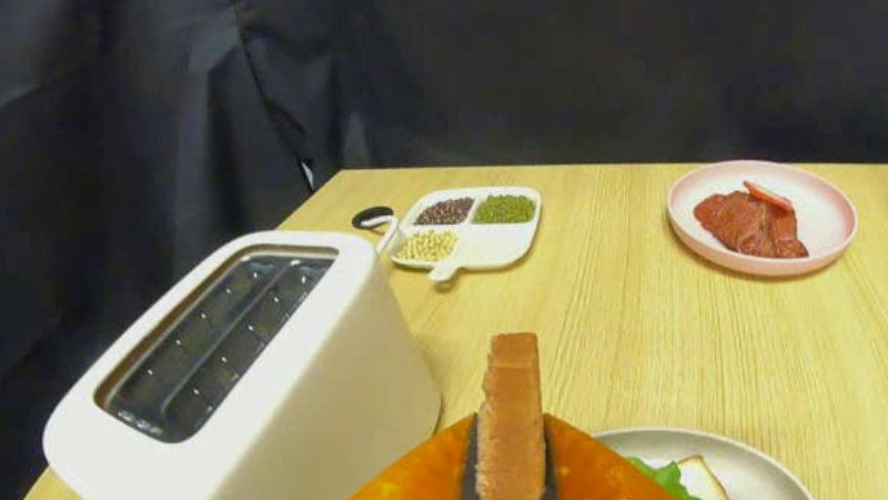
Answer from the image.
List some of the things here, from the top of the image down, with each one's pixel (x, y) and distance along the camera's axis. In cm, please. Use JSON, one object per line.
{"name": "pink plate", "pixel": [827, 219], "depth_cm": 47.0}
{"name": "red meat slice", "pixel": [747, 225], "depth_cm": 45.1}
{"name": "white divided dish", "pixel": [477, 246], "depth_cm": 50.5}

